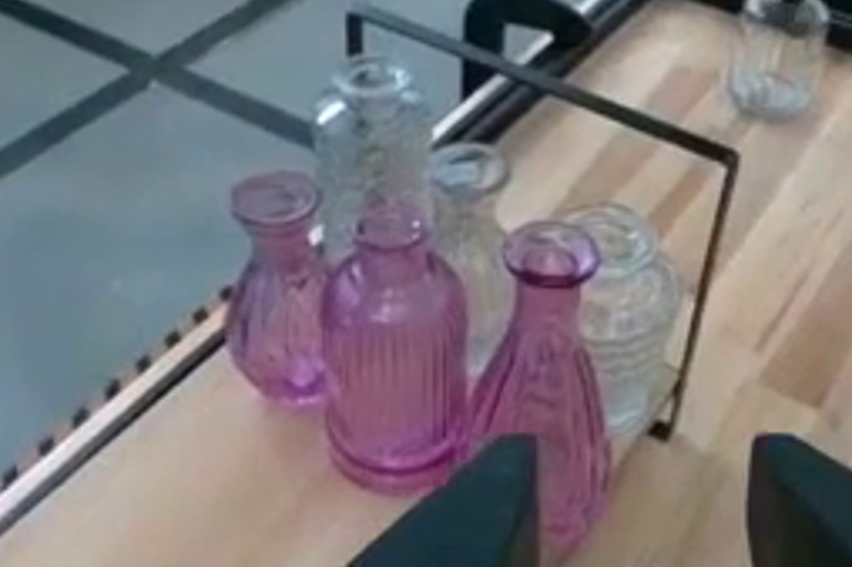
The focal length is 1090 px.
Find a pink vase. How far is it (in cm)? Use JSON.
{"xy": [394, 300], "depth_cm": 42.7}
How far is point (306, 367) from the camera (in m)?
0.483
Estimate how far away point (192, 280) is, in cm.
185.1
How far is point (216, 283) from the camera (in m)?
1.854
